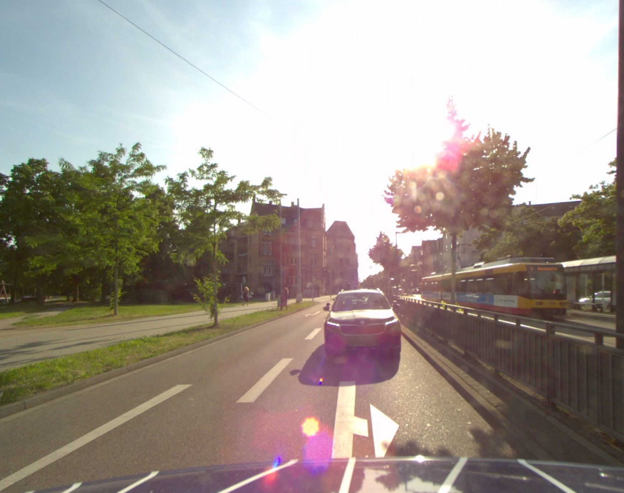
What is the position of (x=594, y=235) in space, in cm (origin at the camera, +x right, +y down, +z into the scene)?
(2727, -125, 2889)

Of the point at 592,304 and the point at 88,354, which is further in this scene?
the point at 592,304

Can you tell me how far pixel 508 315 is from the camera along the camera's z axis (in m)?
17.4

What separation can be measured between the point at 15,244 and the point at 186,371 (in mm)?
35524

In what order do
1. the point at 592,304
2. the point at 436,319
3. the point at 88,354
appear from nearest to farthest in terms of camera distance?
1. the point at 436,319
2. the point at 88,354
3. the point at 592,304

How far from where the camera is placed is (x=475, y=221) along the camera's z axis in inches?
323

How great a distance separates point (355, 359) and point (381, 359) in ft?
2.02

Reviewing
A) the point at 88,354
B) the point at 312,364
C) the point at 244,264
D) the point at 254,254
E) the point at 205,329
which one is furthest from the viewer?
the point at 244,264

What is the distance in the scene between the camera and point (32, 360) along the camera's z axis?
330 inches

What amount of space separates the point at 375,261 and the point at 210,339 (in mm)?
19156

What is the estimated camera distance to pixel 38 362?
26.5 ft

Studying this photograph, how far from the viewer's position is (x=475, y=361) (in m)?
5.22

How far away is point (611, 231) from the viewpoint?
27.6m

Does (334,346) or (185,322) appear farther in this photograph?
(185,322)

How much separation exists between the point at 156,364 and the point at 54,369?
1.78m

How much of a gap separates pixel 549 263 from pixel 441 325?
11.7m

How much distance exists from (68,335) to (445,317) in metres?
12.6

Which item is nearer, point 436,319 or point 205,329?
point 436,319

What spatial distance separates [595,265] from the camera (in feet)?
49.1

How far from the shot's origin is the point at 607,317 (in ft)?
42.7

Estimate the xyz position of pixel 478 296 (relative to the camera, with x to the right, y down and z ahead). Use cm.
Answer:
(1146, 333, 2091)

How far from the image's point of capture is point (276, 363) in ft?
24.9

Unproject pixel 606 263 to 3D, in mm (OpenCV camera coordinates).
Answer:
(14493, 726, 14476)
